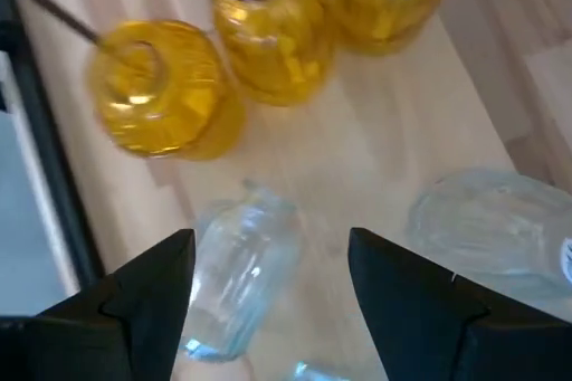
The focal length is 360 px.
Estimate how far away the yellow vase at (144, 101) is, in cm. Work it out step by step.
Actual size ≈ 6.5 cm
Edges: (102, 122), (222, 65)
Size in the image = sqrt((222 - 102)^2 + (122 - 65)^2) = 133 px
Distance = focal length * actual size / size in the image = 360 * 6.5 / 133 = 17.6 cm
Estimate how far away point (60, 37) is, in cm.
33.6
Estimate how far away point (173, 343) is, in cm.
8.4
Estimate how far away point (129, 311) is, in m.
0.060
